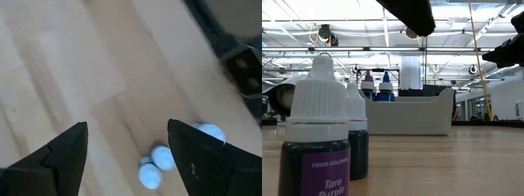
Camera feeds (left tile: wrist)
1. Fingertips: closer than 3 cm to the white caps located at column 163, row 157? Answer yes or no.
no
